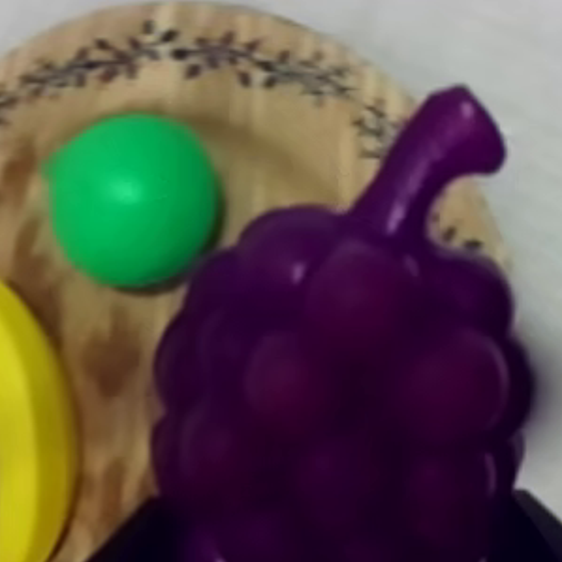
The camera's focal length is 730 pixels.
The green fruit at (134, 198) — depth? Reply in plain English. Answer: About 0.26 m from the camera.
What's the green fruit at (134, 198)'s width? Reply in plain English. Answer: 0.07 m, roughly.
